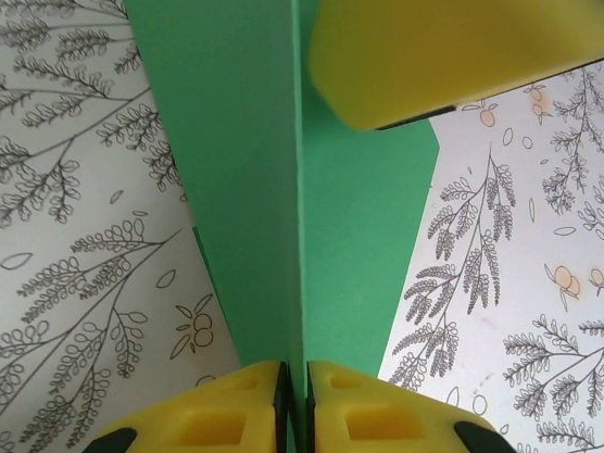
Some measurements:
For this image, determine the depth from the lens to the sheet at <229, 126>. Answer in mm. 131 mm
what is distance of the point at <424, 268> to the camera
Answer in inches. 5.9 in
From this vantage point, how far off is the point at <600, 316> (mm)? 175 mm
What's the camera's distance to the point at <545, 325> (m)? 0.162 m
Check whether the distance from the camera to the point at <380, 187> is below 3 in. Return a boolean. False
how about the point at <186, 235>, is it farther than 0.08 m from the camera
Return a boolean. True
